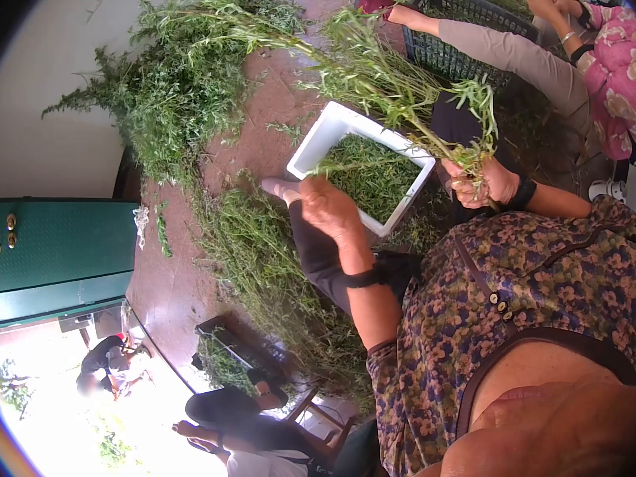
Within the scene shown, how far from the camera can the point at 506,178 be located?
254 millimetres

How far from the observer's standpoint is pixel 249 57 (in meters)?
1.11

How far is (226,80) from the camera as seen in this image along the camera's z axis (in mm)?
1129

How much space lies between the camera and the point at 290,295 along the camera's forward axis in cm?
92.0

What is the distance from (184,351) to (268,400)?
1.02m

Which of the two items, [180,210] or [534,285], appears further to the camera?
[180,210]

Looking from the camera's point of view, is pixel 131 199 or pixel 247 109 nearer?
pixel 247 109

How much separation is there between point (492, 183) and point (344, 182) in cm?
62.1

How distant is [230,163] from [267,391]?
44.91 inches

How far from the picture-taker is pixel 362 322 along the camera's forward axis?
1.172 ft

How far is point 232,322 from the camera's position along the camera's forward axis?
4.118 ft

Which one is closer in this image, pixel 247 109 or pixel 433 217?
pixel 433 217

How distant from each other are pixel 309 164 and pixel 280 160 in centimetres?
24.3

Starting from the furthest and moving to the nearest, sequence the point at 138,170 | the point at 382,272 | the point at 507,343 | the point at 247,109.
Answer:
the point at 138,170 > the point at 247,109 > the point at 382,272 > the point at 507,343

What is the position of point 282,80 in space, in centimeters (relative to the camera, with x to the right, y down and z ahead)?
(-19.1, -79.7, 103.9)

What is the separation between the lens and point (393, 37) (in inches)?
31.67

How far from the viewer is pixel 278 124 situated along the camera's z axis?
1061 millimetres

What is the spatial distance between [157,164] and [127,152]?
691mm

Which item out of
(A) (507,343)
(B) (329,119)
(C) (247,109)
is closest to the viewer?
(A) (507,343)

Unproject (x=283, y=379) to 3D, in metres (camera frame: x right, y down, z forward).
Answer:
(-0.190, 0.744, 1.131)

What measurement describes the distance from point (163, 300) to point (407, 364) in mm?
1886

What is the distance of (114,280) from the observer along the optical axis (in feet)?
6.47

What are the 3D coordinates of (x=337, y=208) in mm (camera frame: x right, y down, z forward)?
(26, -39, 319)
